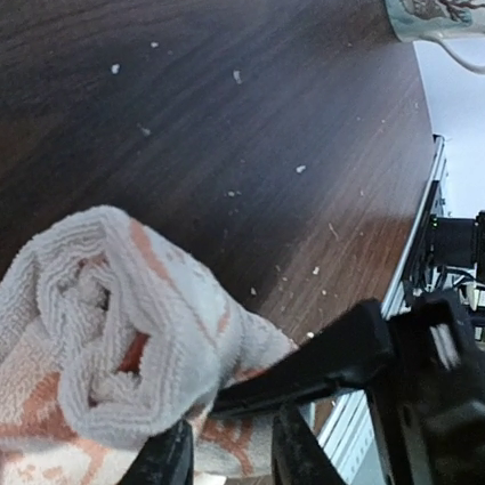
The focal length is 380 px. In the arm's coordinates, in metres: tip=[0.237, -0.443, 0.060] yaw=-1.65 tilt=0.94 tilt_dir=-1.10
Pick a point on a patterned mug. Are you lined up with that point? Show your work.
Patterned mug: pixel (447, 0)
Spot straight below the gripper: (118, 369)
Offset right in the image ≈ 0.305 m
Offset up in the image ≈ 0.285 m
Image right, in the arm's axes = (cos(yaw), sin(yaw)) = (cos(-1.65), sin(-1.65)) = (-0.079, -0.997)
Image up, in the arm's axes = (-sin(yaw), cos(yaw)) = (0.997, -0.079)
Move = offset right × image right + offset up × image up = 0.305 × (-0.079, -0.997) + 0.285 × (0.997, -0.079) = (0.260, -0.327) m
New position = tip + move = (0.237, -0.443) + (0.260, -0.327) = (0.497, -0.770) m
Distance to move = √(0.260² + (-0.327)²) = 0.418 m
Lined up (within 0.02 m)? 0.418 ≥ 0.02, so no
